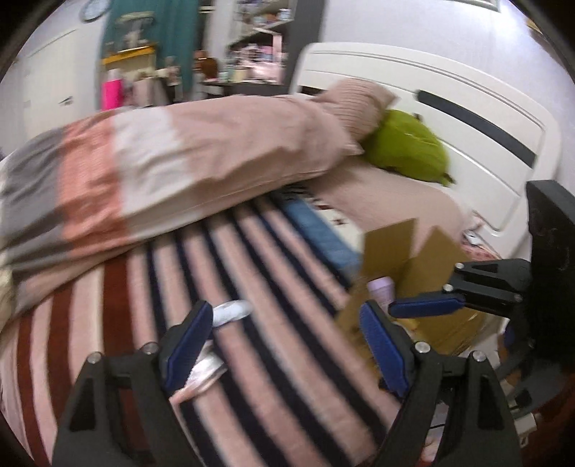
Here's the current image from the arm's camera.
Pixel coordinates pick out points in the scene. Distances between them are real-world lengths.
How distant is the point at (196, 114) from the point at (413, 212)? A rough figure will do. approx 61 centimetres
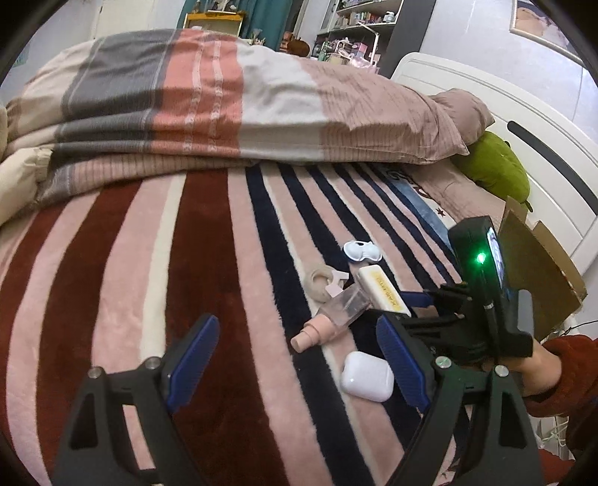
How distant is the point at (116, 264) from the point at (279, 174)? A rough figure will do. approx 33 centimetres
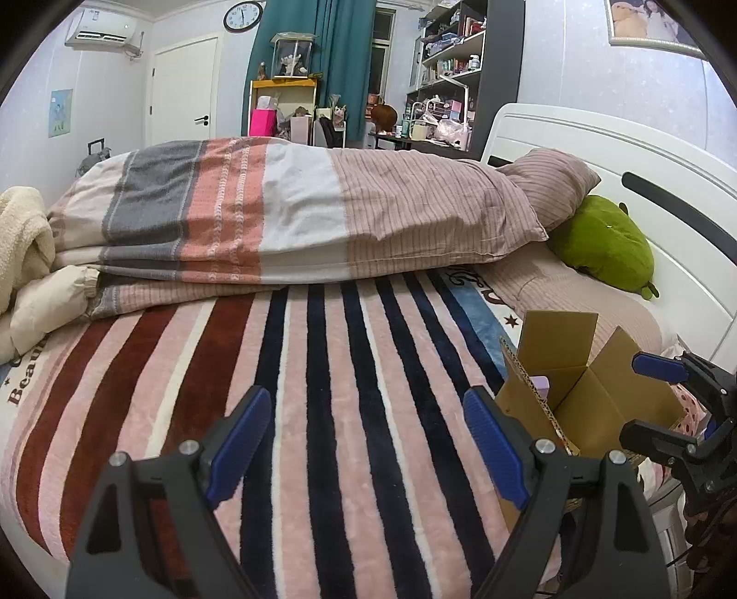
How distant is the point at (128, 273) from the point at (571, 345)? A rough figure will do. approx 72 centimetres
